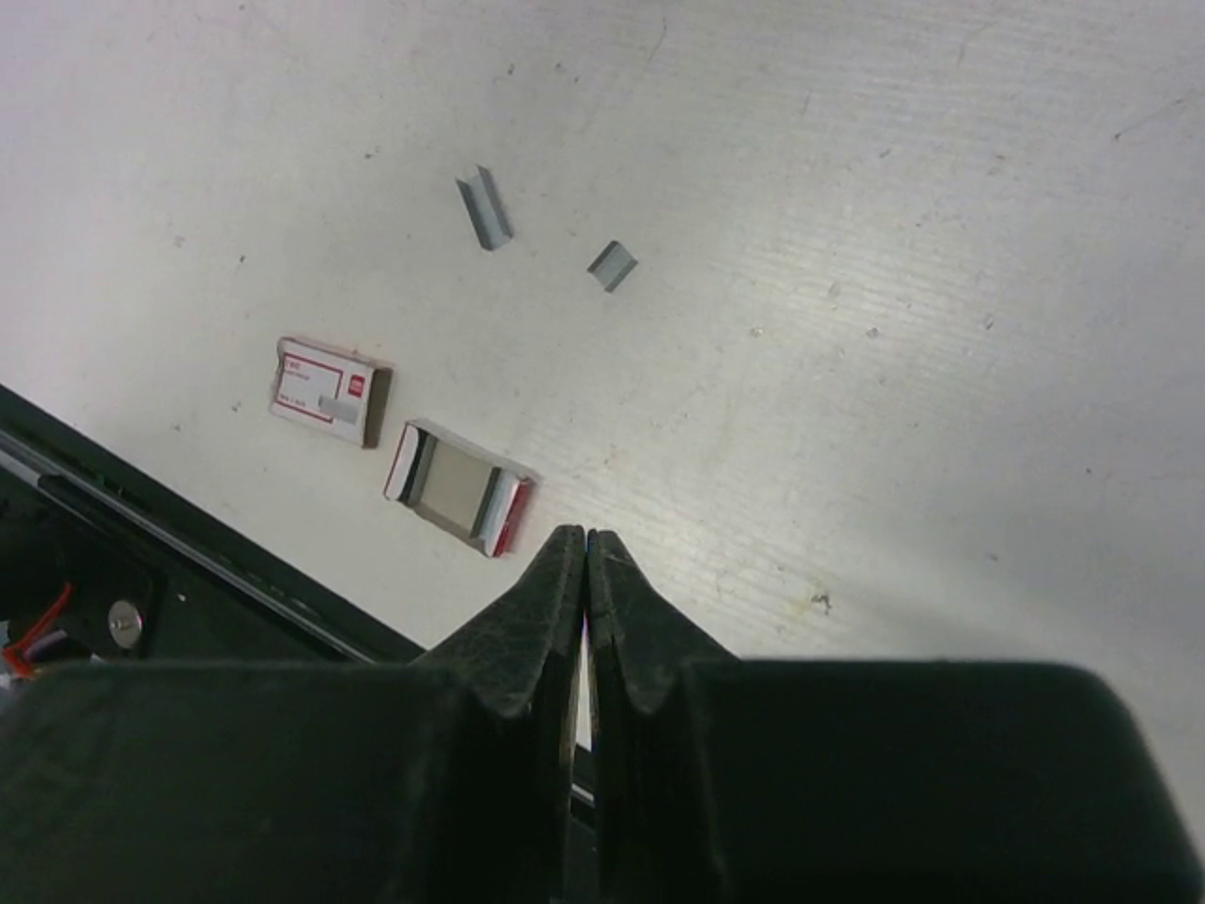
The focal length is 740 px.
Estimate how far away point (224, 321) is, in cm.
40.6
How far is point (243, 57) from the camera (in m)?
0.39
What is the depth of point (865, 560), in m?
0.27
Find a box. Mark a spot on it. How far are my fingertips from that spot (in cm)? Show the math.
Where the fingertips would meet: pixel (584, 543), depth: about 14.9 cm
Box: pixel (471, 490), depth: about 33.9 cm
Forward = object depth - fingertip depth = 33.9 - 14.9 = 19.0 cm
Right of the fingertips: about -5.5 cm
Down from the fingertips: about 0.0 cm
Distance = sqrt(forward^2 + right^2 + down^2) = sqrt(19.0^2 + (-5.5)^2 + 0.0^2) = 19.8 cm
